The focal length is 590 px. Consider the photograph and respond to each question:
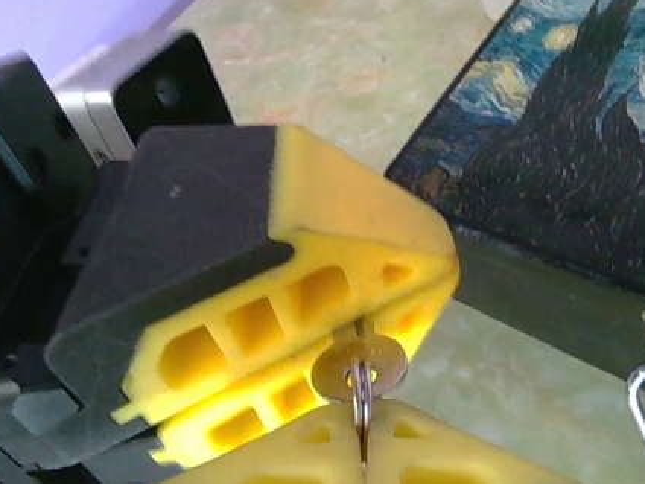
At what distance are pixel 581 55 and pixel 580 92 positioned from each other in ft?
0.068

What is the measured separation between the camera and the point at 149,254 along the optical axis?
9.5cm

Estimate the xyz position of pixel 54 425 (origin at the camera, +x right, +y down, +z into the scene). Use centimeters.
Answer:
(-4.2, 2.8, 9.6)

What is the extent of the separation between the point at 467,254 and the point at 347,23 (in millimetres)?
314

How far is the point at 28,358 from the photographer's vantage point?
3.76 inches

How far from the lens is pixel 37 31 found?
62.0 cm

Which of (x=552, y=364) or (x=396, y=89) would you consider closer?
(x=552, y=364)

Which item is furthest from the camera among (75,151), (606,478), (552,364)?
(552,364)

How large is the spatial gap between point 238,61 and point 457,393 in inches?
14.44

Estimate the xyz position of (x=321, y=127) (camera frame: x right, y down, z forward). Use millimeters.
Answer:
(0, -82, 416)

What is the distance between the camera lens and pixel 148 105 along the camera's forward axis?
0.540 ft

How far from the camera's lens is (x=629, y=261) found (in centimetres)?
17.5

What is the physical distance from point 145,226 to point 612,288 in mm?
139

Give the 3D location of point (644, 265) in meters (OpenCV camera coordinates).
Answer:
(0.096, 0.007, 0.172)

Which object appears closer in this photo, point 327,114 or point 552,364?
point 552,364

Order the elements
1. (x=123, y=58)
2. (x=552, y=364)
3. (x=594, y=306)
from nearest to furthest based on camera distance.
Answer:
1. (x=123, y=58)
2. (x=594, y=306)
3. (x=552, y=364)

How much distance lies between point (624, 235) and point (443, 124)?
89mm

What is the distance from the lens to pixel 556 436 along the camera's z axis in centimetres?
23.9

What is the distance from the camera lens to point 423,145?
239 millimetres

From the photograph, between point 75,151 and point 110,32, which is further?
point 110,32

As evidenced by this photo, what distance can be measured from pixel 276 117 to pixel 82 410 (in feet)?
1.220

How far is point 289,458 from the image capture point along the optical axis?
75 millimetres

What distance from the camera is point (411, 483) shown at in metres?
0.073
